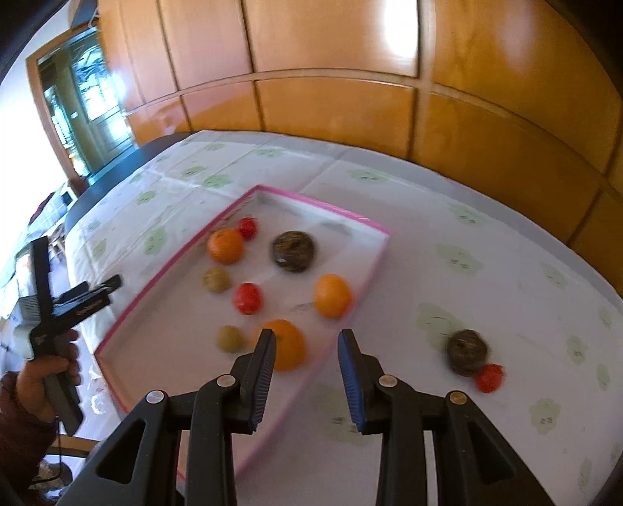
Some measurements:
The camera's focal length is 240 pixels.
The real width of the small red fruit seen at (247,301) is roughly 2.8 cm.
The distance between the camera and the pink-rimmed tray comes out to 20.5 cm.
